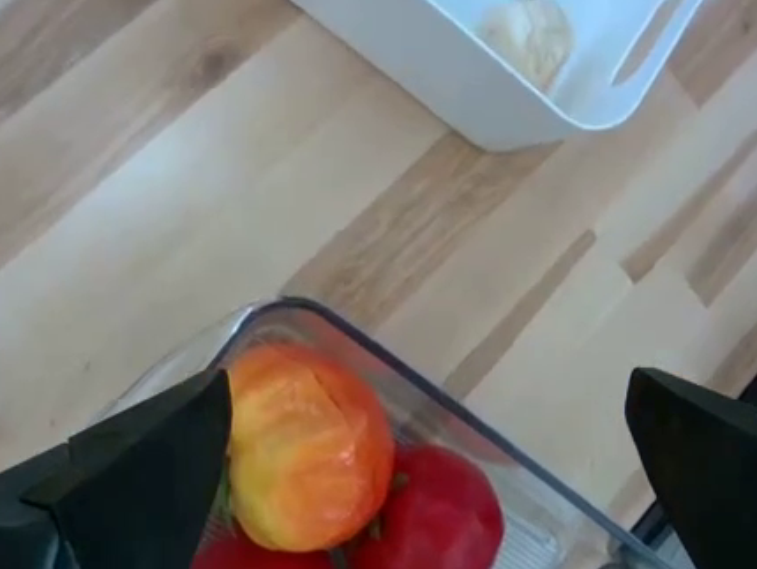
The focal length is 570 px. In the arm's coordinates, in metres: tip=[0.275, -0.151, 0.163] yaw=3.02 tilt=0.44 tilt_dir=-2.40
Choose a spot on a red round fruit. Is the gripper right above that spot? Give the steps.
Red round fruit: at (420, 564)
Spot straight below the gripper: (293, 333)
Error right in the picture ≈ 0.036 m
Error up in the picture ≈ -0.083 m
Picture right, in the arm's axes = (cos(yaw), sin(yaw)) = (cos(3.02), sin(3.02)) = (-0.993, 0.121)
Picture up, in the arm's axes = (-sin(yaw), cos(yaw)) = (-0.121, -0.993)
Move = error right × picture right + error up × picture up = 0.036 × (-0.993, 0.121) + (-0.083) × (-0.121, -0.993) = (-0.026, 0.087) m
Goal = tip + move = (0.275, -0.151) + (-0.026, 0.087) = (0.249, -0.064) m
Length of the move = √((-0.026)² + 0.087²) = 0.091 m
Lined up (within 0.02 m)? 0.091 ≥ 0.02, so no
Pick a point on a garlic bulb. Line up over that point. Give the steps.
Garlic bulb: at (526, 29)
Spot straight below the gripper: (293, 333)
Error right in the picture ≈ 0.122 m
Error up in the picture ≈ 0.157 m
Picture right, in the arm's axes = (cos(yaw), sin(yaw)) = (cos(3.02), sin(3.02)) = (-0.993, 0.121)
Picture up, in the arm's axes = (-sin(yaw), cos(yaw)) = (-0.121, -0.993)
Move = error right × picture right + error up × picture up = 0.122 × (-0.993, 0.121) + 0.157 × (-0.121, -0.993) = (-0.140, -0.141) m
Goal = tip + move = (0.275, -0.151) + (-0.140, -0.141) = (0.135, -0.292) m
Length of the move = √((-0.140)² + (-0.141)²) = 0.199 m
Lined up already (within 0.02 m)? 0.199 ≥ 0.02, so no
